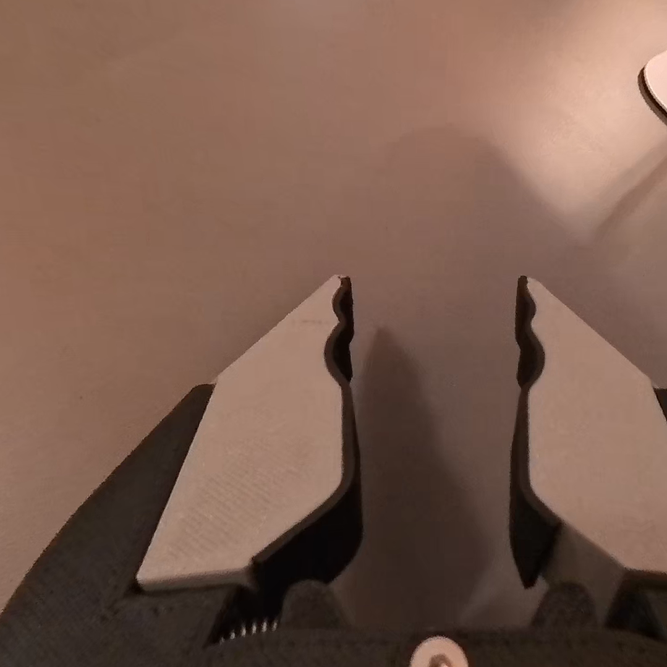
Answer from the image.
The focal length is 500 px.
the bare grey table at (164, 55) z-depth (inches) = 8.5
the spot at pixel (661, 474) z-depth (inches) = 2.6
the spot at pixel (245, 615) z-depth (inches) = 2.6
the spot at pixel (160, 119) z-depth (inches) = 8.0
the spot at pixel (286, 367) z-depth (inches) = 4.0
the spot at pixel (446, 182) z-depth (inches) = 8.4
